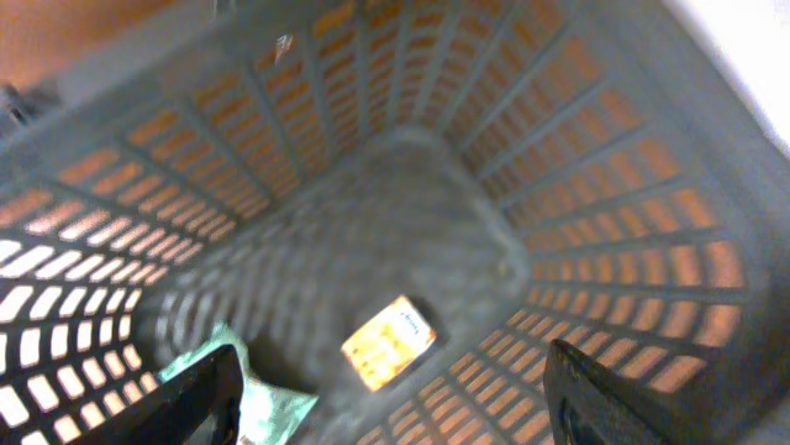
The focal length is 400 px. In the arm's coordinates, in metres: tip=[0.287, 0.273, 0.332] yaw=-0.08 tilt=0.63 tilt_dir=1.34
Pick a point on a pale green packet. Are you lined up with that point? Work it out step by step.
Pale green packet: at (275, 408)
Spot straight below the gripper: (359, 309)
Offset right in the image: about -0.071 m
Offset up in the image: about -0.085 m
Image right, in the arm's axes = (cos(yaw), sin(yaw)) = (cos(-0.08), sin(-0.08)) = (0.997, -0.080)
Image up, in the arm's axes = (-sin(yaw), cos(yaw)) = (0.080, 0.997)
Move = offset right * image right + offset up * image up = -0.071 * (0.997, -0.080) + (-0.085) * (0.080, 0.997) = (-0.078, -0.079) m
Target = tip + move = (0.287, 0.273) + (-0.078, -0.079) = (0.209, 0.194) m
Distance to move = sqrt((-0.078)^2 + (-0.079)^2) = 0.111 m
Lined up (within 0.02 m)? 0.111 >= 0.02, so no
